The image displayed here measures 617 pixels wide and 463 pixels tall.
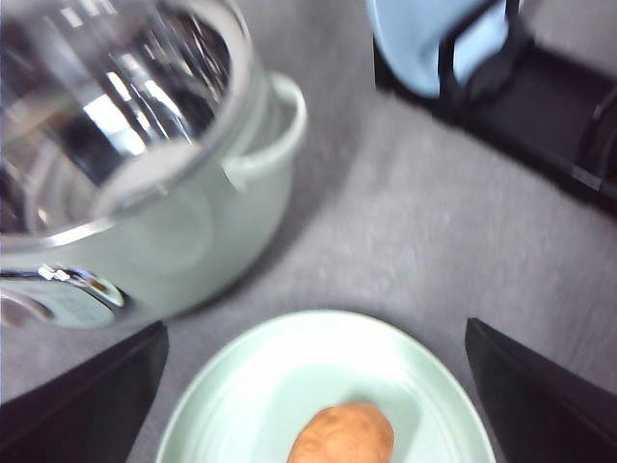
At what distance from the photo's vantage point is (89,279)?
250 millimetres

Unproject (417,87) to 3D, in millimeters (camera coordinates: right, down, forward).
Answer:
(85, -120, 368)

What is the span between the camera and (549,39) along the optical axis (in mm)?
429

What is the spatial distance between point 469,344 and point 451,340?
207 millimetres

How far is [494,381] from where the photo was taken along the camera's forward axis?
0.330ft

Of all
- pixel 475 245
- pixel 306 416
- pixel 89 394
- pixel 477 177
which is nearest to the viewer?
pixel 89 394

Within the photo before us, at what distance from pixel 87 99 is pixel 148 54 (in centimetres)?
7.0

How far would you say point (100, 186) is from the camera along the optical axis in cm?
38.3

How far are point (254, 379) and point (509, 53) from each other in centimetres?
35.5

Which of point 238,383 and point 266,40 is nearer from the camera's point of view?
point 238,383

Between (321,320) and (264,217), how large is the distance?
0.082 metres

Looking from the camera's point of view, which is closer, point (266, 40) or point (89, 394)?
point (89, 394)

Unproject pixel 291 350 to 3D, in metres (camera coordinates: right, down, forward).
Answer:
(-0.018, 0.084, 0.304)

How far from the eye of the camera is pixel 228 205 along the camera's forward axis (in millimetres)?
270

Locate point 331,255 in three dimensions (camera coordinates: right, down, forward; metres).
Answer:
(0.011, 0.020, 0.348)

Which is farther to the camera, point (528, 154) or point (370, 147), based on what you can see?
point (370, 147)

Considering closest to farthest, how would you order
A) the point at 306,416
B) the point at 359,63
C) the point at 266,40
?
1. the point at 306,416
2. the point at 359,63
3. the point at 266,40

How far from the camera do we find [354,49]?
1.528 ft

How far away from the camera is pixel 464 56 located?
0.390 metres

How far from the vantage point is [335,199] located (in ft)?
1.228

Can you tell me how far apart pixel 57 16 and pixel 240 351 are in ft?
0.965

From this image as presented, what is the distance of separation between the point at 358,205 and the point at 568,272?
0.533ft

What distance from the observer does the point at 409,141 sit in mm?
394
